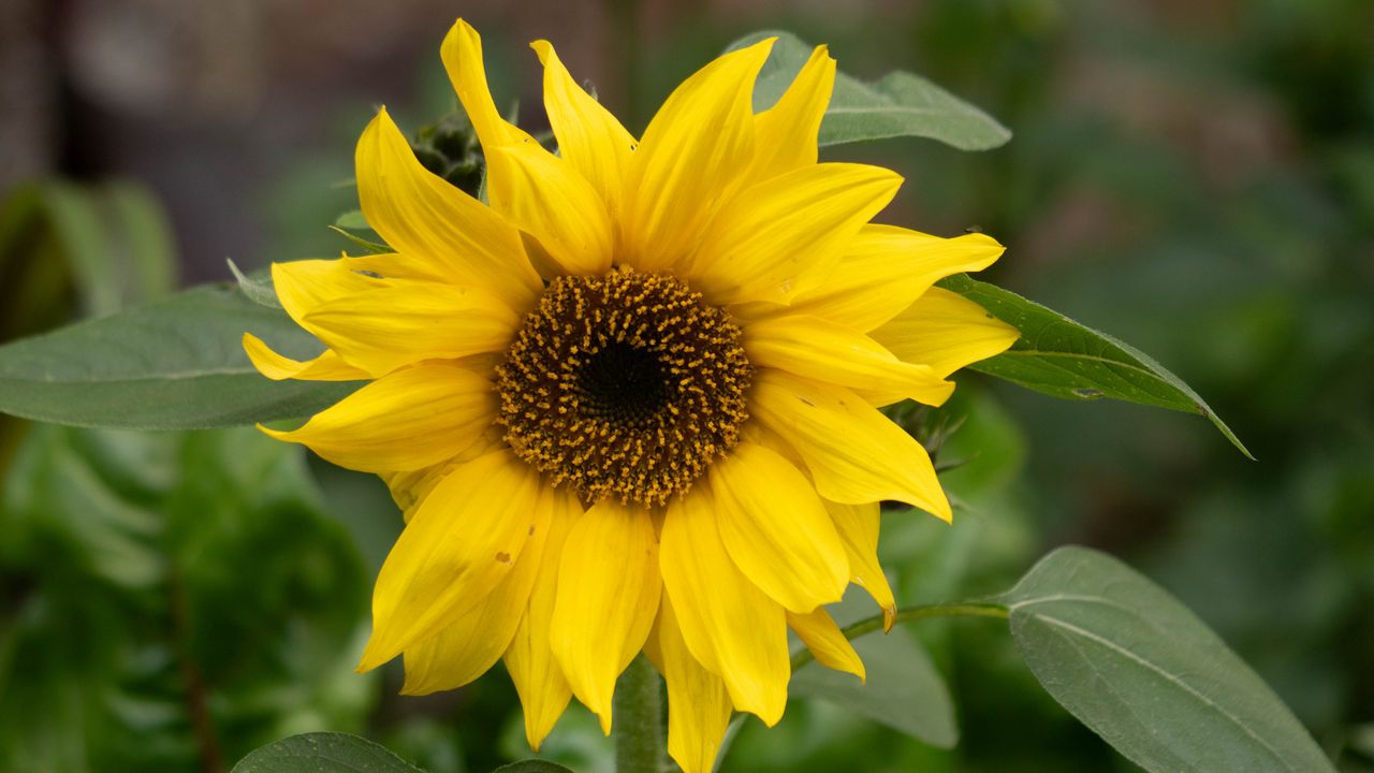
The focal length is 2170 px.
The maximum extent of the yellow petal @ (x=536, y=631) is roughly 4.5 cm.
The pollen floret is approximately 4.4 cm in width.
Measured across, the green stem @ (x=910, y=617) comes to 0.3 cm.
The actual distance between the green stem @ (x=910, y=617) and the yellow petal @ (x=536, y=631) is close to 7.2 cm.
